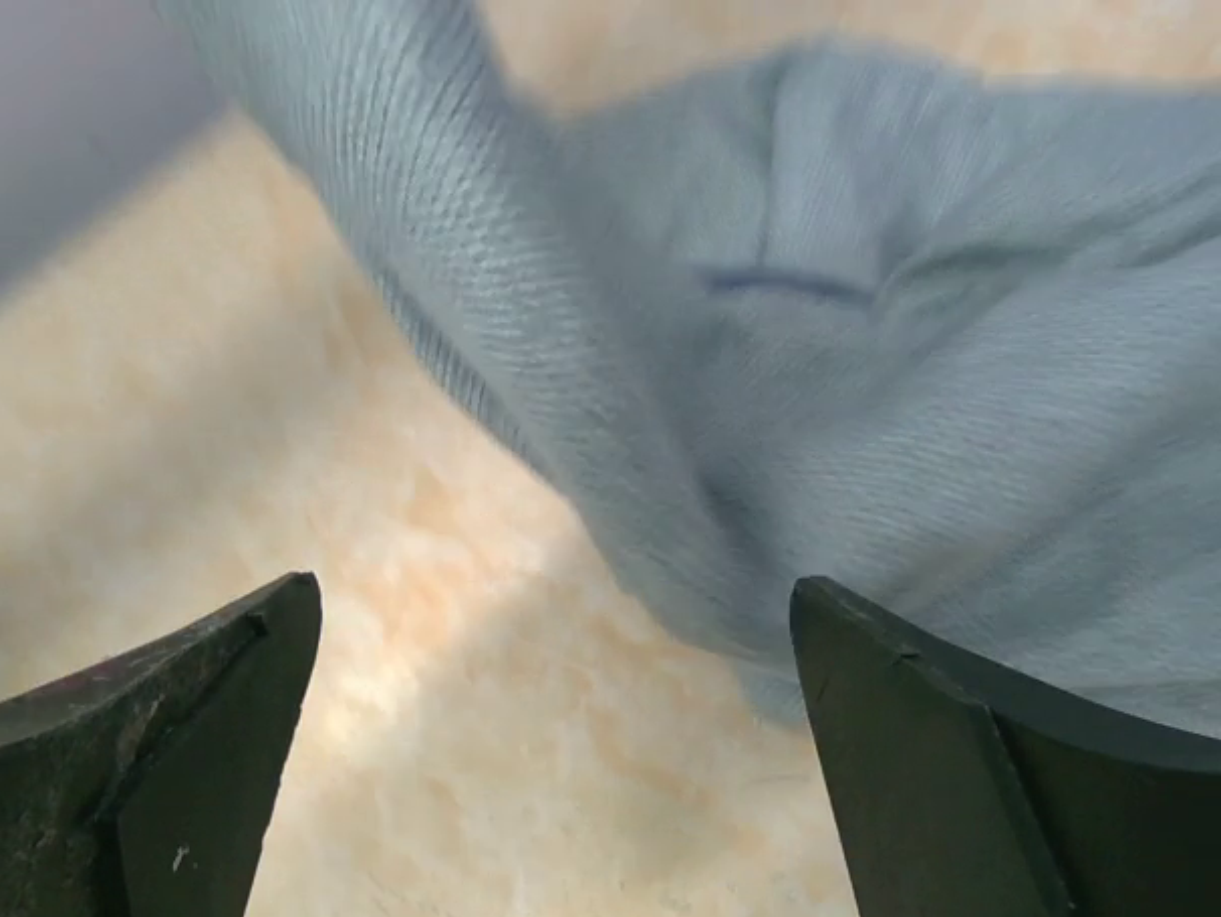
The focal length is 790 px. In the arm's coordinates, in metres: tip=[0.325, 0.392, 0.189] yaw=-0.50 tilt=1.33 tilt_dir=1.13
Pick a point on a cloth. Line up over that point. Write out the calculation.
Cloth: pixel (843, 311)
Spot straight below the gripper: (672, 735)
Offset right in the image: about 0.084 m
Offset up in the image: about 0.162 m
Image right, in the arm's axes = (cos(yaw), sin(yaw)) = (cos(-0.50), sin(-0.50)) = (0.878, -0.479)
Image up, in the arm's axes = (-sin(yaw), cos(yaw)) = (0.479, 0.878)
Move = offset right * image right + offset up * image up = 0.084 * (0.878, -0.479) + 0.162 * (0.479, 0.878) = (0.151, 0.102) m
Target = tip + move = (0.325, 0.392) + (0.151, 0.102) = (0.476, 0.494) m
Distance to move = sqrt(0.151^2 + 0.102^2) = 0.182 m
Lined up before the move (within 0.02 m)? 0.182 >= 0.02, so no
